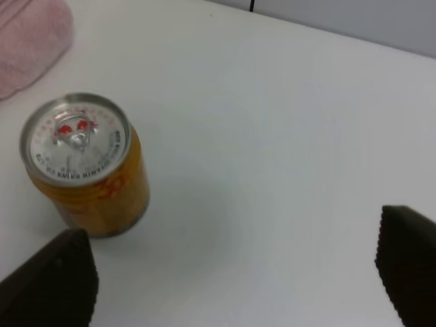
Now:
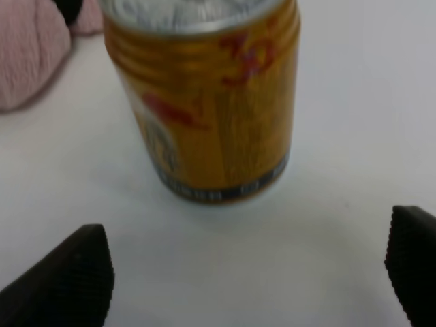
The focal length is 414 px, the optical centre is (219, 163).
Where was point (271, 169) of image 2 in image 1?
[136, 216]
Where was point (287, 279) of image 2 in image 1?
[148, 279]
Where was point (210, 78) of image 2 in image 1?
[90, 198]
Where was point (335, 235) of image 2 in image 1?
[175, 249]
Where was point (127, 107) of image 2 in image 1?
hidden
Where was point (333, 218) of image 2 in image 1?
[175, 238]
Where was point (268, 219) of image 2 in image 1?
[137, 243]
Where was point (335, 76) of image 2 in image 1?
[180, 135]
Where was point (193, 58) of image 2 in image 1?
[80, 193]
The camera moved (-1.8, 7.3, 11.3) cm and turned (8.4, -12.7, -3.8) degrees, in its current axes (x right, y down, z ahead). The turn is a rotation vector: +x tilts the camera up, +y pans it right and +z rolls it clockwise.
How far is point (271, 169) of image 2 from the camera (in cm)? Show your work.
Match in image 1: (136, 216)
Lens distortion: small
Corrected for the turn = (136, 216) rotated by (-8.4, 12.7, 3.8) degrees = (223, 275)
Disparity in y = 275 - 169 = 106 px
Pixels from centre = 275 - 163 = 112 px
Depth = (focal length * move down - pixels from centre * move ahead) / disparity = (414 * 7.3 - 112 * 11.3) / 106 = (3022.2 - 1265.6) / 106 = 1756.6 / 106 = 16.6 cm
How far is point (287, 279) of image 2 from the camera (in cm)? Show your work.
Match in image 1: (148, 279)
Lens distortion: small
Corrected for the turn = (148, 279) rotated by (-8.4, 12.7, 3.8) degrees = (229, 343)
Disparity in y = 343 - 279 = 64 px
Pixels from centre = 343 - 163 = 180 px
Depth = (focal length * move down - pixels from centre * move ahead) / disparity = (414 * 7.3 - 180 * 11.3) / 64 = (3022.2 - 2034) / 64 = 988.2 / 64 = 15.4 cm
